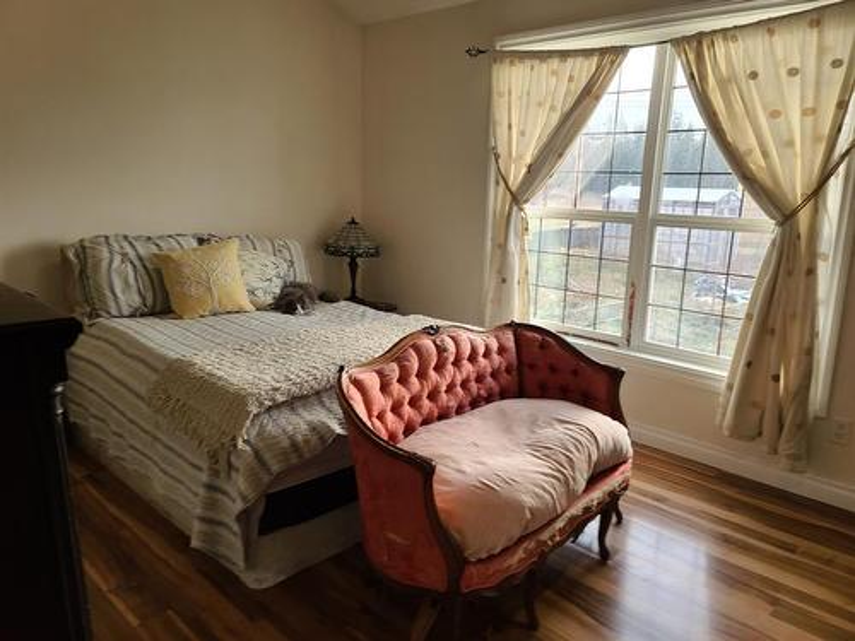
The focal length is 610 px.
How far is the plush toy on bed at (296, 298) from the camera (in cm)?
364.1
